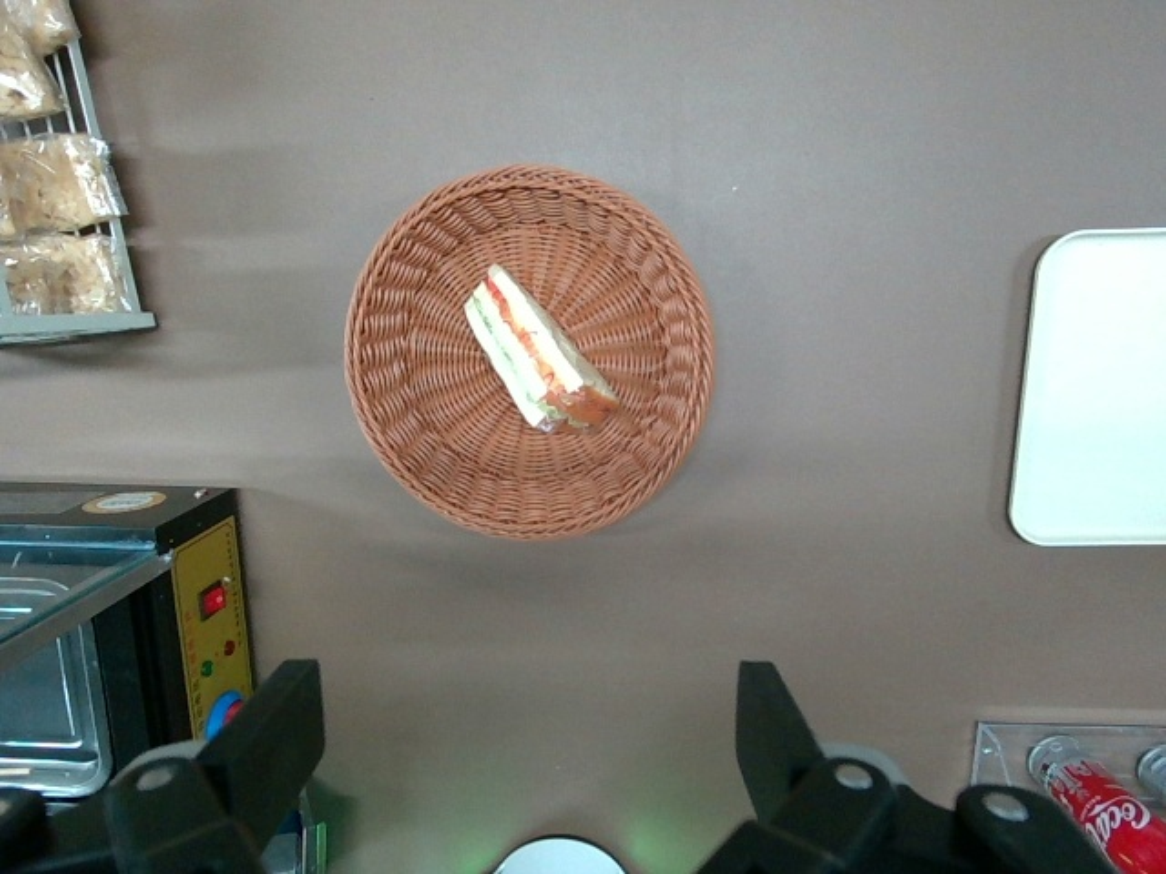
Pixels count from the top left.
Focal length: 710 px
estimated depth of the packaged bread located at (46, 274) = 0.565 m.
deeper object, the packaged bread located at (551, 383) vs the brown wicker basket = The brown wicker basket.
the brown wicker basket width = 0.287 m.
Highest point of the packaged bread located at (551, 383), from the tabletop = 0.127 m.
